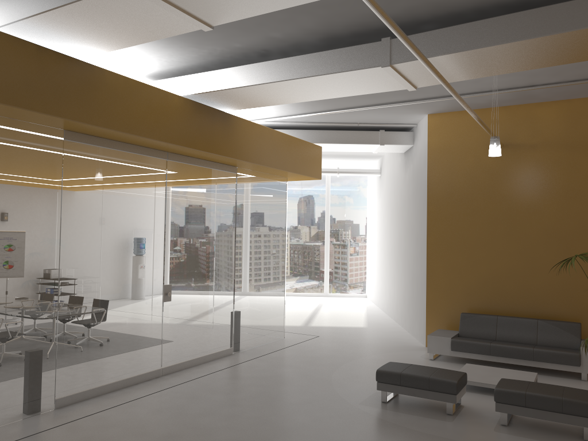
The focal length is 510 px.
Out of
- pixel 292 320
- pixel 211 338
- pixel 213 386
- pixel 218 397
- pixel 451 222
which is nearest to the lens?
pixel 218 397

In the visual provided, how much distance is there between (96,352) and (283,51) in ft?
15.0

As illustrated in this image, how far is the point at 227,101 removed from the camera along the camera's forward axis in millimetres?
7540

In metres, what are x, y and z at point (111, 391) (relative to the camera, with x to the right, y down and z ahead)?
(-2.38, 2.22, 6.63)

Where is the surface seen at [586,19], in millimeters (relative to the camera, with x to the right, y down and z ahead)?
(2740, -1879, 4769)

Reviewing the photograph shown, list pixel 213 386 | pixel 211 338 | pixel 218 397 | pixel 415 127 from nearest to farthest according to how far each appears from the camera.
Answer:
pixel 218 397 → pixel 213 386 → pixel 211 338 → pixel 415 127

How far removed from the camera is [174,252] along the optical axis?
25.1ft

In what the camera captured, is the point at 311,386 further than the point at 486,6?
Yes

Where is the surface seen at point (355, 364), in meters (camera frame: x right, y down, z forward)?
(1.00, 2.35, 8.33)

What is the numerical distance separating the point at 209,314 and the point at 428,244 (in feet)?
14.3

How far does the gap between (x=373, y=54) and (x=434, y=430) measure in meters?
4.22

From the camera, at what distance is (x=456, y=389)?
19.4 feet

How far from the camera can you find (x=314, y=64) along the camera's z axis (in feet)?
20.4

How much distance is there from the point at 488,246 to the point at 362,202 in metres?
8.84

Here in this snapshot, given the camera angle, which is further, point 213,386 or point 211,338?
point 211,338

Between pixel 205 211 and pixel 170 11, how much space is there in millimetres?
4059

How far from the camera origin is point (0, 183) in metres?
5.39

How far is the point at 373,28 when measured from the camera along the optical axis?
592 cm

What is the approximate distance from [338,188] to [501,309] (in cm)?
951

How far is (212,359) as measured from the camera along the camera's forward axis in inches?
331

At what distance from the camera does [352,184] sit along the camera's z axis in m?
18.0

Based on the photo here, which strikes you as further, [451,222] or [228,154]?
[451,222]

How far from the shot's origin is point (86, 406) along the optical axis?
6.05 metres
